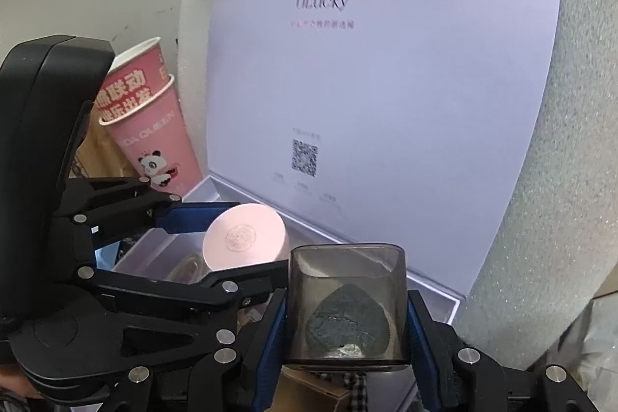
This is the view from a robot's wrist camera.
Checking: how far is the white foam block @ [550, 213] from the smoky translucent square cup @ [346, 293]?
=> about 9.2 centimeters
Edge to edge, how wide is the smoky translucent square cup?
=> about 4.3 centimeters
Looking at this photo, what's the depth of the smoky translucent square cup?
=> about 10.5 centimeters
